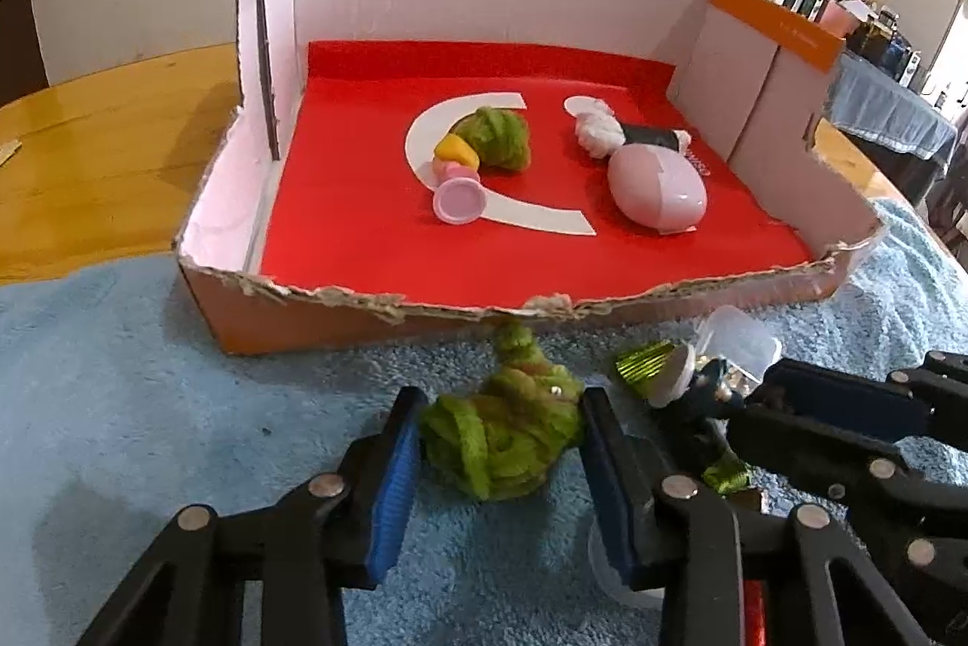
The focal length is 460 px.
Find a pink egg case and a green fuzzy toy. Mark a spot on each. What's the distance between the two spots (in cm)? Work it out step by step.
Pink egg case: at (655, 193), depth ≈ 19.0 cm
Green fuzzy toy: at (496, 133), depth ≈ 19.9 cm
Gap in the image plane ≈ 7.4 cm
Depth gap = 19.9 - 19.0 = 0.9 cm
Straight-line distance = √(gap in the image plane² + depth gap²) = √(7.4² + 0.9²) = 7.5 cm
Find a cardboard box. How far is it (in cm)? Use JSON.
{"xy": [380, 313], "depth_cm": 10.5}
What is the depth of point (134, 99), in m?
0.242
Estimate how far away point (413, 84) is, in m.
0.269
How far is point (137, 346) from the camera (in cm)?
12.3
